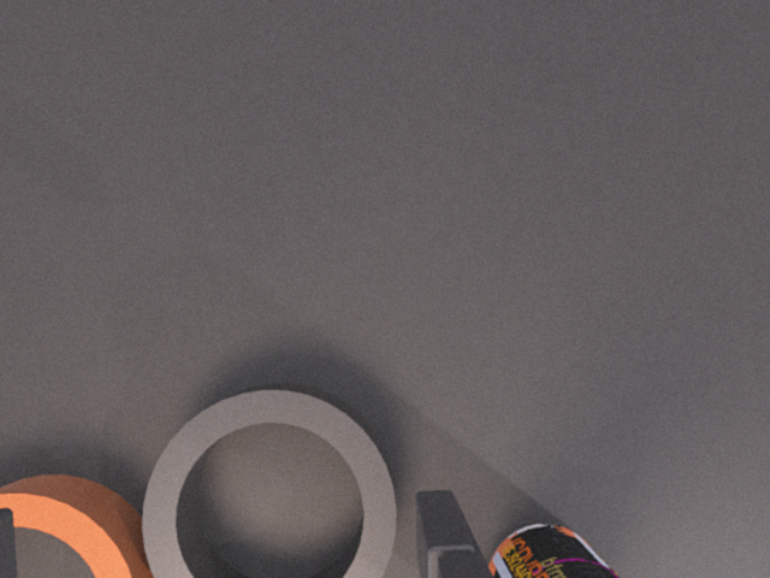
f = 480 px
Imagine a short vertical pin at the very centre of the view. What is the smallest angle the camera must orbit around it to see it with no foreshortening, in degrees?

Around 86 degrees

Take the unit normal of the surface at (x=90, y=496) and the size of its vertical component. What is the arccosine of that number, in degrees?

Around 90 degrees

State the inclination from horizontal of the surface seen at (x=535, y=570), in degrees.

Around 90 degrees

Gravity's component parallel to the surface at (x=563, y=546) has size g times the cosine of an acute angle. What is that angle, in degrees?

Around 0 degrees

